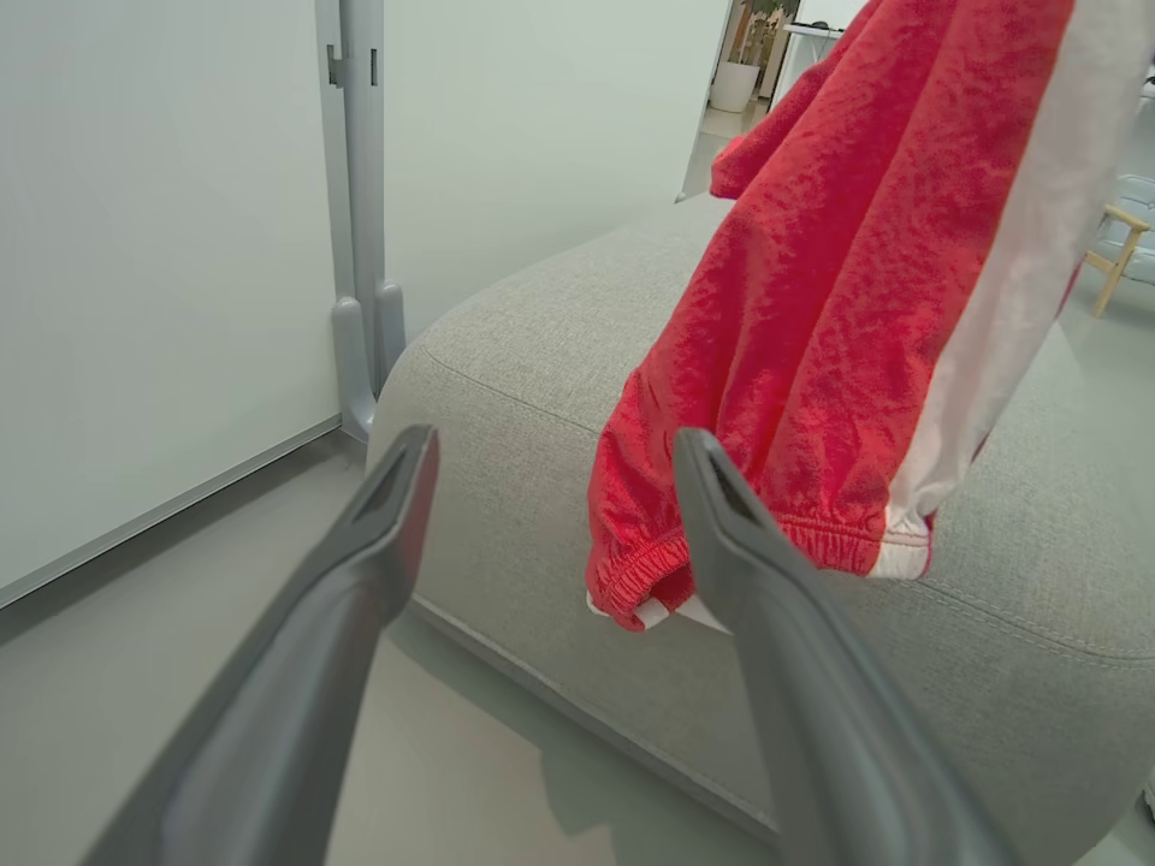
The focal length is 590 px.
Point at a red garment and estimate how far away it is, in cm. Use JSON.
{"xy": [825, 300], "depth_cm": 21.0}
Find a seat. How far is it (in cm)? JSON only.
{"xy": [515, 361], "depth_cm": 42.1}
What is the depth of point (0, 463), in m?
0.457
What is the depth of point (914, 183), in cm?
18.3
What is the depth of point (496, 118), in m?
0.795
